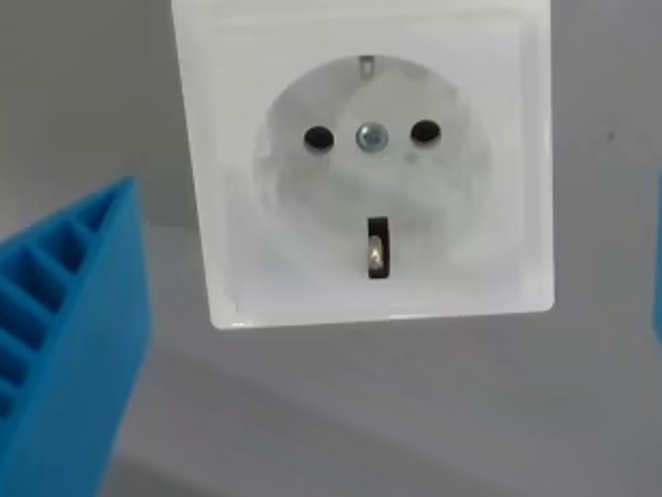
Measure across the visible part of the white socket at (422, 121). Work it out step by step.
Physical size ≈ 5.9 cm
Endpoints: (189, 134), (549, 114)
Size in the image = sqrt((549 - 189)^2 + (134 - 114)^2) = 361 px
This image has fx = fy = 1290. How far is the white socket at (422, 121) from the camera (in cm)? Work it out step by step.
Depth = focal length * physical size / size in the image = 1290 * 5.9 / 361 = 21.1 cm
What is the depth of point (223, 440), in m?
0.291
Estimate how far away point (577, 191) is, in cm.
26.7
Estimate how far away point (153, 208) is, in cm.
26.9
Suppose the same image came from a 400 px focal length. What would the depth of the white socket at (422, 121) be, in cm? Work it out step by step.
Depth = focal length * physical size / size in the image = 400 * 5.9 / 361 = 6.5 cm
